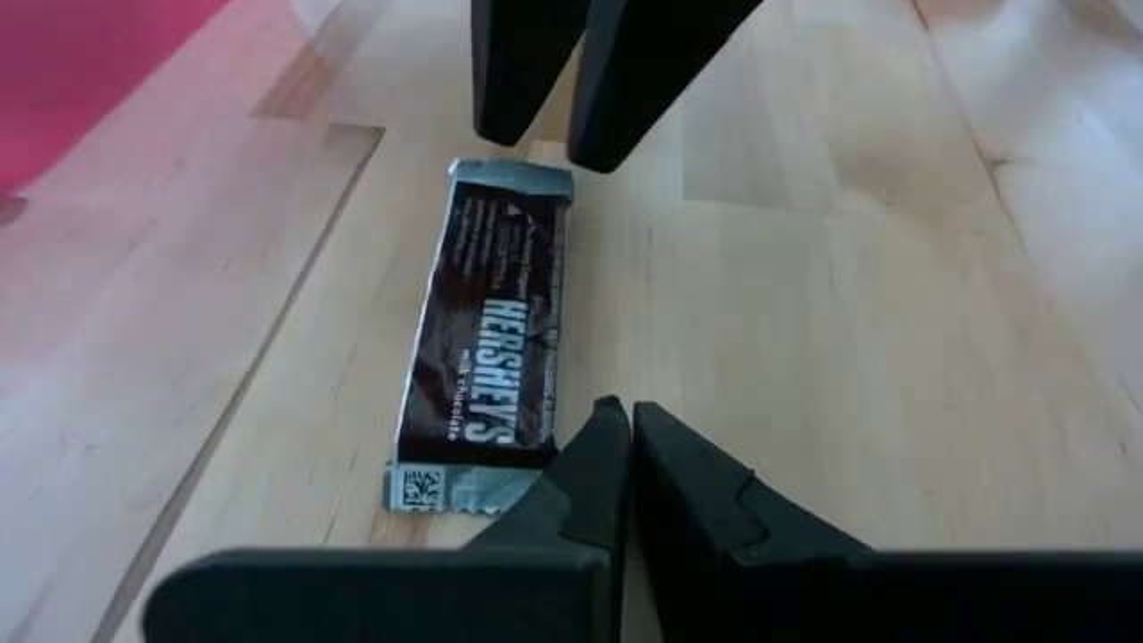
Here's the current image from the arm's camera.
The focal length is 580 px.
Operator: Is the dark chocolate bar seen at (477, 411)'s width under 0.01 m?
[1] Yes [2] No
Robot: 2
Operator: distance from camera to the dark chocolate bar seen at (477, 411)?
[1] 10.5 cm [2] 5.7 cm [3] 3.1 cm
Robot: 1
